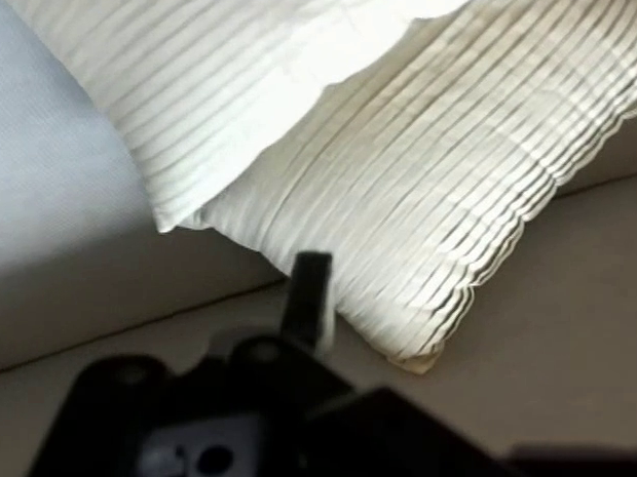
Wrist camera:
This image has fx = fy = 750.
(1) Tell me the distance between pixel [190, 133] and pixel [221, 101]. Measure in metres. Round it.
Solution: Around 0.04 metres.
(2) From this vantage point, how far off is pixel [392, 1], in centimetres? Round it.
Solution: About 55 centimetres from the camera.
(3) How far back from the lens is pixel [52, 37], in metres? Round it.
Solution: It's about 0.54 metres away.
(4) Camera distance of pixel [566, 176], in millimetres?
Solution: About 695 millimetres from the camera.
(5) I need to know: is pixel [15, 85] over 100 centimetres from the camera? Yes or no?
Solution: no
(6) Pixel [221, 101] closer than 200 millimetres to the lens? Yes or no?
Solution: no
